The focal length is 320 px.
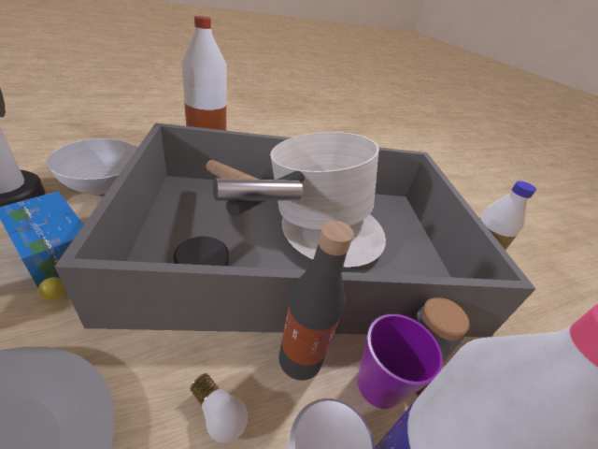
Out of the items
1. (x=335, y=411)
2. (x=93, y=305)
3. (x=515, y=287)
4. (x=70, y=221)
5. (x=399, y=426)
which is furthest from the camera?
(x=70, y=221)

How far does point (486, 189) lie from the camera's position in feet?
2.980

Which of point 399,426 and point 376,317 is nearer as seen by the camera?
point 399,426

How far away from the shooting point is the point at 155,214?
61.9cm

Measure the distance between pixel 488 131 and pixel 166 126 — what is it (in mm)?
1239

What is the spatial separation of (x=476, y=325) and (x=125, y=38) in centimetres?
191.4

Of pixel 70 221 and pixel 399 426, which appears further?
pixel 70 221

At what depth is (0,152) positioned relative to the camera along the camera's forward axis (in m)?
0.527

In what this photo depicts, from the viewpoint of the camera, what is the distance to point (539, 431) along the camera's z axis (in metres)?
0.157

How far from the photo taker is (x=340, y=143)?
2.241ft

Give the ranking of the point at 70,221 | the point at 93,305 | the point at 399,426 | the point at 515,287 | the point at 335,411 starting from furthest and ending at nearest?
the point at 70,221 → the point at 515,287 → the point at 93,305 → the point at 335,411 → the point at 399,426

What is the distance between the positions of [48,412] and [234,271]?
246mm

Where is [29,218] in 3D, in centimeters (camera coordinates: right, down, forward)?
(-40.2, -0.9, 47.9)

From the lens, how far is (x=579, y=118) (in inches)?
66.62

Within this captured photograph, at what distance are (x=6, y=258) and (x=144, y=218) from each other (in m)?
0.203

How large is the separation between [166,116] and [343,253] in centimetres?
88.2

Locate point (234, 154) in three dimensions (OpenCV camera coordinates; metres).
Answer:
(-0.140, -0.152, 0.703)

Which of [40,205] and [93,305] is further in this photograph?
[40,205]

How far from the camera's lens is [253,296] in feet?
1.343

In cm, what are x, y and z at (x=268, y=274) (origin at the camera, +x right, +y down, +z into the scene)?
(-3.7, 6.1, 38.9)

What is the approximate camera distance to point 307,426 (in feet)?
0.908

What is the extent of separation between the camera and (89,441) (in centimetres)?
32.5

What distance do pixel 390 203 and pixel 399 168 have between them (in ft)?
0.274
